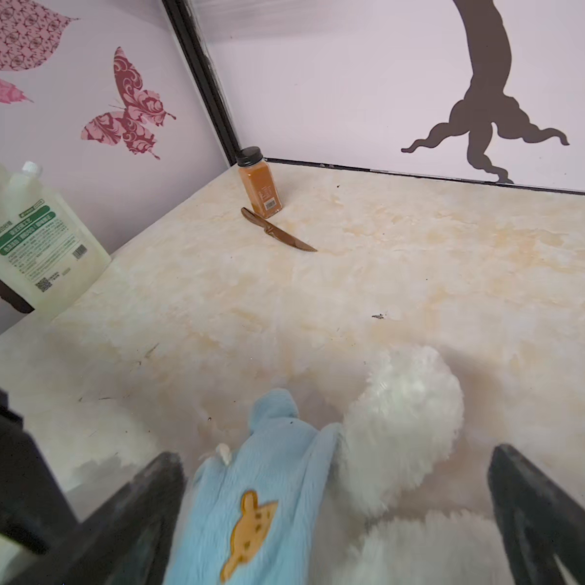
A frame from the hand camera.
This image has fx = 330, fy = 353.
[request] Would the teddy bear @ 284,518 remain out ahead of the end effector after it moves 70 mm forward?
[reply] Nope
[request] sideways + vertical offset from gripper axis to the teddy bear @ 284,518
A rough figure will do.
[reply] It's 1 in to the left and 4 in down in the gripper's frame.
